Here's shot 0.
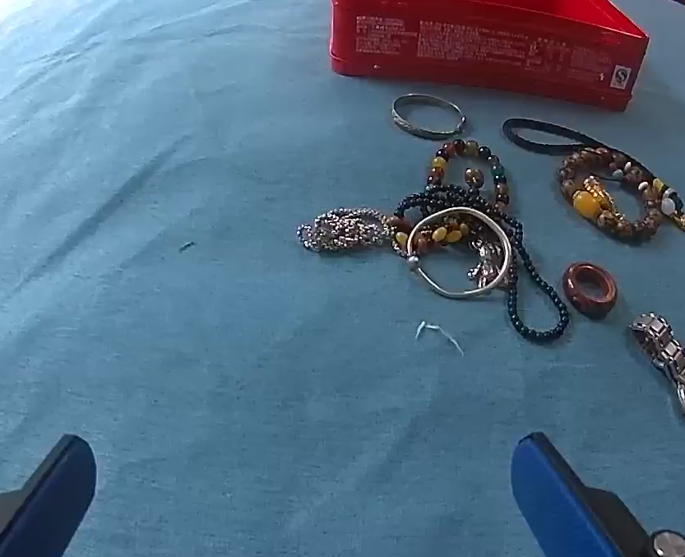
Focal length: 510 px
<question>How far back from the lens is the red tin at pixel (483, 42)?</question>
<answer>approx. 32 cm</answer>
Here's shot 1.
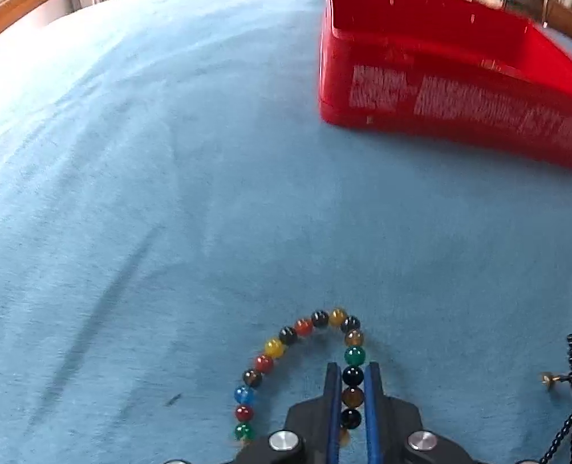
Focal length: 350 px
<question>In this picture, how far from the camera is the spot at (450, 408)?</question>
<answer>approx. 12 cm</answer>
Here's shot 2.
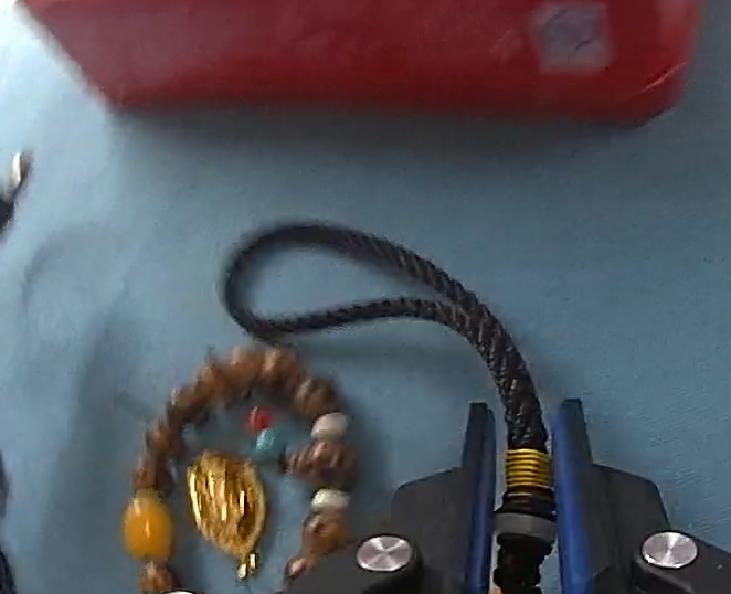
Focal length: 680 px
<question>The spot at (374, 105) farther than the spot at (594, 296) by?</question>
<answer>approx. 5 cm</answer>
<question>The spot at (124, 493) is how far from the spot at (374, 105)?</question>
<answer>approx. 14 cm</answer>
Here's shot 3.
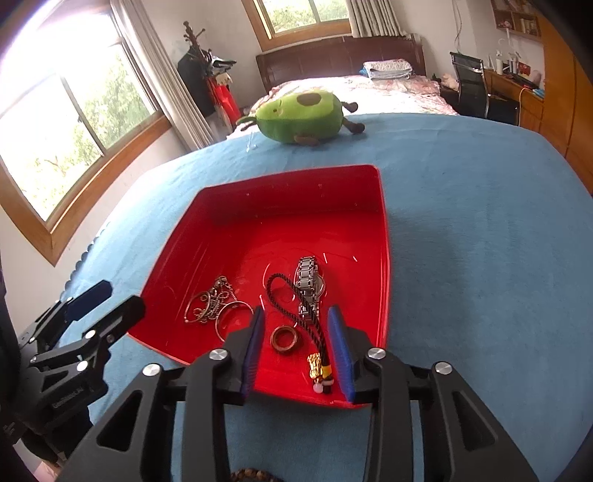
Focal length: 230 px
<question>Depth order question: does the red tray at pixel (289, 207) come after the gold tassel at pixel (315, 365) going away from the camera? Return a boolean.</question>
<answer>true</answer>
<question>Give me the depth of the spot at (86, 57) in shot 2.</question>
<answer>approx. 24 cm</answer>
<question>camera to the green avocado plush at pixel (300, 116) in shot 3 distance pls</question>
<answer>approx. 38 cm</answer>
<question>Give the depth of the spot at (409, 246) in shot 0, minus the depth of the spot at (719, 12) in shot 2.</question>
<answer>7 cm</answer>
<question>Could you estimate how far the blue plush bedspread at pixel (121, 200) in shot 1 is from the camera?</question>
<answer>approx. 20 cm</answer>
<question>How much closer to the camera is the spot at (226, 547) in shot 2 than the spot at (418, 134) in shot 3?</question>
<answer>20 cm</answer>
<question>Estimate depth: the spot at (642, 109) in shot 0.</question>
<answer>approx. 36 cm</answer>
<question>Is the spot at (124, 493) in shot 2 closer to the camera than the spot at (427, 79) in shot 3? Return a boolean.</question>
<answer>true</answer>
